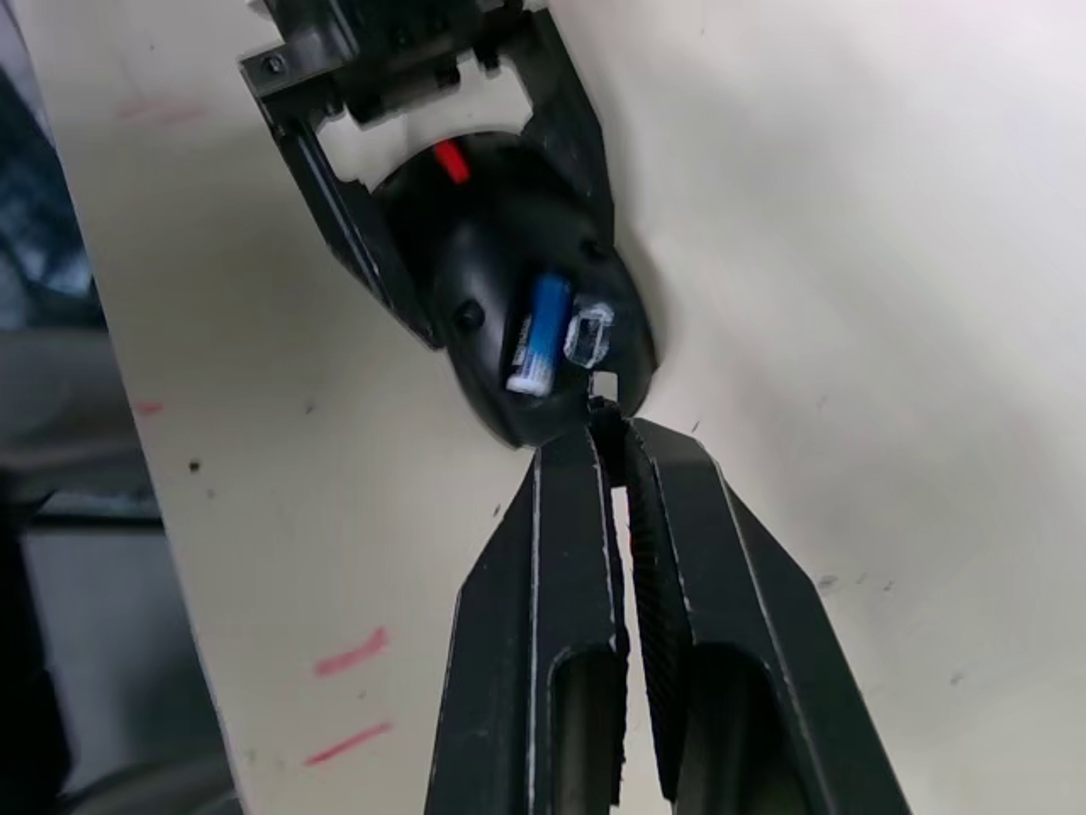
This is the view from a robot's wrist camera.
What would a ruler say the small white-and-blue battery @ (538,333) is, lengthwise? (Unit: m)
0.03 metres
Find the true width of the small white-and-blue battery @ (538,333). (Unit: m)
0.01 metres
